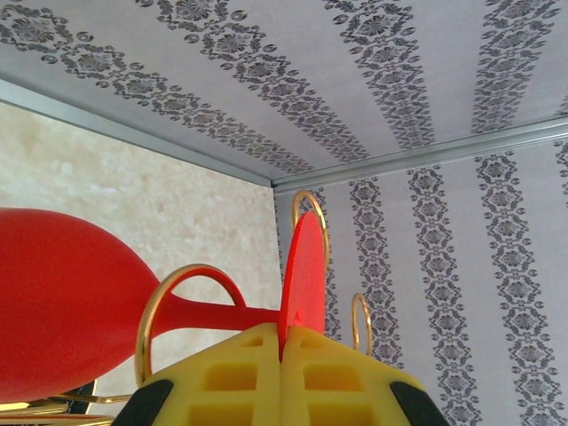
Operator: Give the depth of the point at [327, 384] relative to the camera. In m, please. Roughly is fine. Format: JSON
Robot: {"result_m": 0.07}
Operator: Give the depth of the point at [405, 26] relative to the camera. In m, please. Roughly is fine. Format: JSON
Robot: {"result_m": 0.35}
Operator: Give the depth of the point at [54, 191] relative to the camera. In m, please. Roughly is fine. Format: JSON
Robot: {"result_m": 0.37}
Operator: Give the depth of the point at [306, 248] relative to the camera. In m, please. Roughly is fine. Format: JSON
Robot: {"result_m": 0.12}
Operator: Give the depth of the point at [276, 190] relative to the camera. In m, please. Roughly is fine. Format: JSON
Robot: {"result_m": 0.90}
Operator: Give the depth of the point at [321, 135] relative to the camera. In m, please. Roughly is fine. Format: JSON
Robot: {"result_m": 0.64}
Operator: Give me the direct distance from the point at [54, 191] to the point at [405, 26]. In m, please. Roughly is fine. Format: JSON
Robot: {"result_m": 0.41}
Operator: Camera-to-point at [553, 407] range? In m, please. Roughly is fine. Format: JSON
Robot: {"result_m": 0.63}
